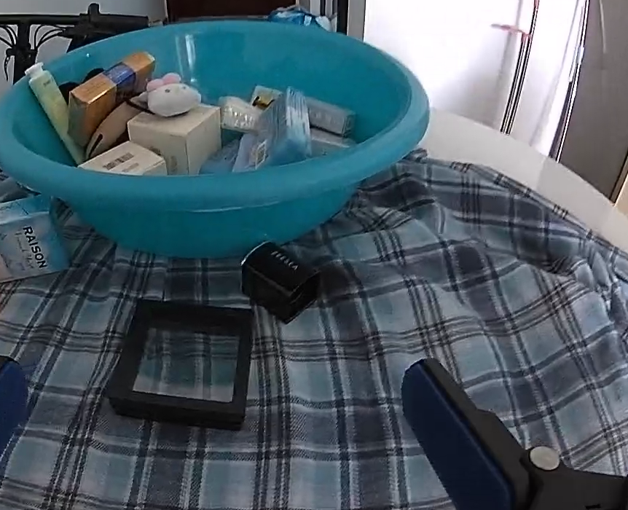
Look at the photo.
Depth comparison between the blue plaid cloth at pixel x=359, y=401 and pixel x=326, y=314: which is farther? pixel x=326, y=314
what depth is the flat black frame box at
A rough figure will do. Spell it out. twenty-four centimetres
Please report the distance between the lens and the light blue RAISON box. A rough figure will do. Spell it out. twenty-four centimetres
